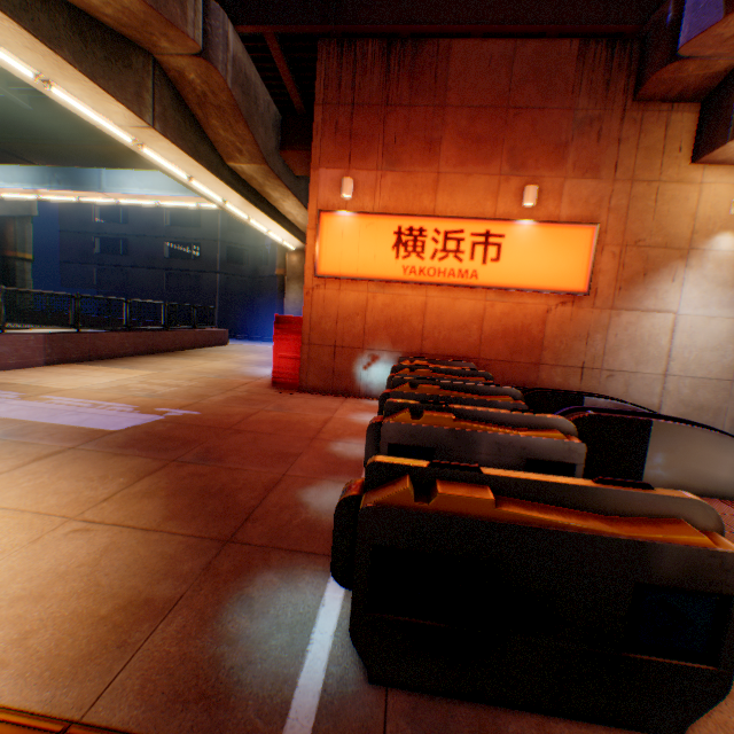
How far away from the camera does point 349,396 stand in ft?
32.4

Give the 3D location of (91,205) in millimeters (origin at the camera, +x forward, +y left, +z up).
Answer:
(35969, 27033, 15793)

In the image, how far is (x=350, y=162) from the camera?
929 centimetres

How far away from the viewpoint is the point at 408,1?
880 cm

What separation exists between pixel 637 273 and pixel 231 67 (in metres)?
11.3

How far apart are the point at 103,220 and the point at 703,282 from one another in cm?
4622

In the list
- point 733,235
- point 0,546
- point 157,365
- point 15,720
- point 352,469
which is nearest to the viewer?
point 15,720

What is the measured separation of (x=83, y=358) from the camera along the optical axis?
472 inches

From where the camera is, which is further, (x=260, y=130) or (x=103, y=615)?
(x=260, y=130)

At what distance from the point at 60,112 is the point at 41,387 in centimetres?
1191

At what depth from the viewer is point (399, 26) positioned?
8.88m

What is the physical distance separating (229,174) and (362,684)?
14.0 metres

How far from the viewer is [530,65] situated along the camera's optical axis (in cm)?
860

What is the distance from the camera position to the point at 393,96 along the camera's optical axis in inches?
355

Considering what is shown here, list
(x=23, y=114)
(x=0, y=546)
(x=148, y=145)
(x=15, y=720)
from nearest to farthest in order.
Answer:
(x=15, y=720)
(x=0, y=546)
(x=148, y=145)
(x=23, y=114)

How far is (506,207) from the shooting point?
9008 millimetres

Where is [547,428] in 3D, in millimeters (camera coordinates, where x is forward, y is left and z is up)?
(3725, -1833, -623)

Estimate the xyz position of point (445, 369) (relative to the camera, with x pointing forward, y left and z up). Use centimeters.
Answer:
(739, -158, -6)

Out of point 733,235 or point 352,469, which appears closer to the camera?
point 352,469

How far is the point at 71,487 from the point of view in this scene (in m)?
3.98

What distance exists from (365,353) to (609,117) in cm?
798

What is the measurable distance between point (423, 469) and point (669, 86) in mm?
10864

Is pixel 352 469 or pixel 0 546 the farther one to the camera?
pixel 352 469
